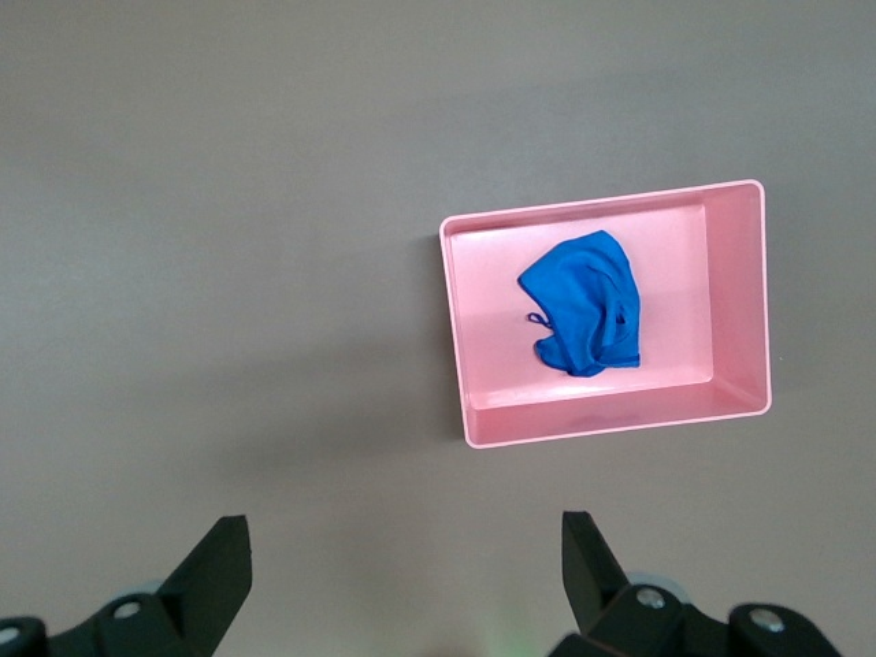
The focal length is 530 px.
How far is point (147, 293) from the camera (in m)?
0.633
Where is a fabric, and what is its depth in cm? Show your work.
Pixel: (582, 286)
Edges: (566, 241), (599, 371)
Size in the image = √((599 - 566)² + (371 - 241)²) = 134 px
Actual size ≈ 15.7 cm
Distance from the camera = focal length · actual size / size in the image = 530 · 15.7 / 134 = 62.1 cm
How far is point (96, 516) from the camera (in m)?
0.682
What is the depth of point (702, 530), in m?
0.672
